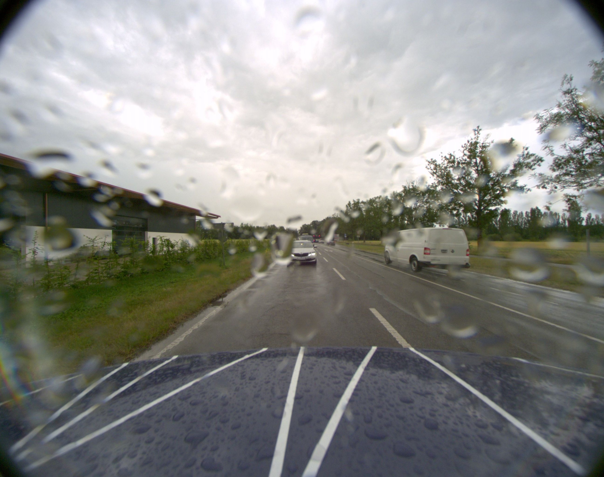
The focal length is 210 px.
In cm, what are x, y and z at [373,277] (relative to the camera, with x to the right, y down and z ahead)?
(282, 148, 851)

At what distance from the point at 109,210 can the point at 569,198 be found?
137ft

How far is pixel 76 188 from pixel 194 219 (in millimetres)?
23858

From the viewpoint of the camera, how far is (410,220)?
3601 cm

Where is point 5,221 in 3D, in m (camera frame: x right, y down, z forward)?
(-45.46, -2.95, 32.40)

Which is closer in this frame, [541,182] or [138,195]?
[541,182]

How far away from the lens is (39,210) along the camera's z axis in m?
19.0

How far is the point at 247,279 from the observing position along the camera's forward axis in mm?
8489

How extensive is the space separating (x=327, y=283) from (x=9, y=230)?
52.4 meters

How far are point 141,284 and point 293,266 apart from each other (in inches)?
283

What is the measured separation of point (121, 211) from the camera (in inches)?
1082

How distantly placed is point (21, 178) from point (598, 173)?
38.5 m

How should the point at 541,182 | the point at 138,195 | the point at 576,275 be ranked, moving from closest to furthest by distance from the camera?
the point at 576,275 → the point at 541,182 → the point at 138,195

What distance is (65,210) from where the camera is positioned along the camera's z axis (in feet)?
69.2

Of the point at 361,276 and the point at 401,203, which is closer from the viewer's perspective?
the point at 361,276

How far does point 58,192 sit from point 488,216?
4161 cm

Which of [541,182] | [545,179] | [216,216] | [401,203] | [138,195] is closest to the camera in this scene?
[545,179]

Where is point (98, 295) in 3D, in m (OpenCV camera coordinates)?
(-6.78, 1.82, 7.02)

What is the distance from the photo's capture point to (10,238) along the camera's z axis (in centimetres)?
3269

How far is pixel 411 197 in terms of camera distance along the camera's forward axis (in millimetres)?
31762

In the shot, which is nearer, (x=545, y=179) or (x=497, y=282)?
(x=497, y=282)

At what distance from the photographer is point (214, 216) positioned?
1827 inches

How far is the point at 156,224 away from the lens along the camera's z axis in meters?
34.0
